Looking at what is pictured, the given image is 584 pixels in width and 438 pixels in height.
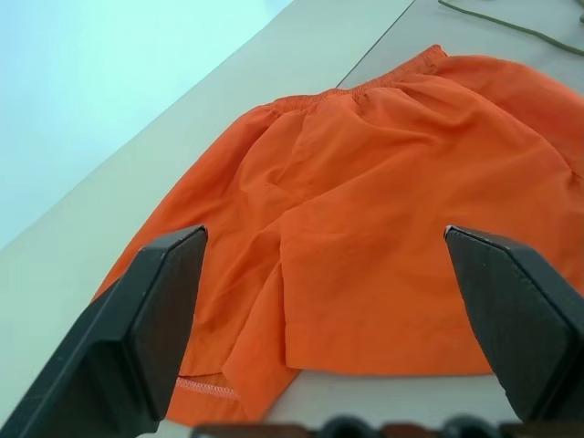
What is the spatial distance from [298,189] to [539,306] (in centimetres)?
29.3

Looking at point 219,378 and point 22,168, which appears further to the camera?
point 22,168

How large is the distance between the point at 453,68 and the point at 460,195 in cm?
19.3

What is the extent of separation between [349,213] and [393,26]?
38.9 cm

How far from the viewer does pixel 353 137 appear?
36.1cm

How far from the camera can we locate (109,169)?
1.768ft

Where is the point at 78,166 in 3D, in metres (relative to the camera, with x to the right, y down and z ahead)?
(-0.320, -0.081, 0.530)

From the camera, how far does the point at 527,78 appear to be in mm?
320

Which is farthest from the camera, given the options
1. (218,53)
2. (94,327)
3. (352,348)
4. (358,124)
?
(218,53)

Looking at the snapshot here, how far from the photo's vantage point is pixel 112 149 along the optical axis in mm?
562

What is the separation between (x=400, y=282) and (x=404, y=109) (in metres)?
0.200

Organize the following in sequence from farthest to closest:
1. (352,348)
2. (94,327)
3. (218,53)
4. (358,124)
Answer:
(218,53) > (358,124) > (352,348) > (94,327)

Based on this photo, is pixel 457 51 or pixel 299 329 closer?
pixel 299 329

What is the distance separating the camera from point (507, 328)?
0.076m

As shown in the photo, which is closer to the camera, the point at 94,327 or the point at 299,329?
the point at 94,327

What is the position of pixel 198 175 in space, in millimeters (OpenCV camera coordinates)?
(-101, -49, 386)

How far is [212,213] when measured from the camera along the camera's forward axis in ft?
1.252

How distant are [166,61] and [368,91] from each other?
366mm

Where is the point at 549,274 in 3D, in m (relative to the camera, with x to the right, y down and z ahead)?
(0.051, 0.010, 0.070)

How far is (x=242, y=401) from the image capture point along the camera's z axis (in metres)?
0.220

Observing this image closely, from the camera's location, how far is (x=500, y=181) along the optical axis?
252 millimetres

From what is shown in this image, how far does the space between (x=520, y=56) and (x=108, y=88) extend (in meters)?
0.542

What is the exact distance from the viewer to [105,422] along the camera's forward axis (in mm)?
61
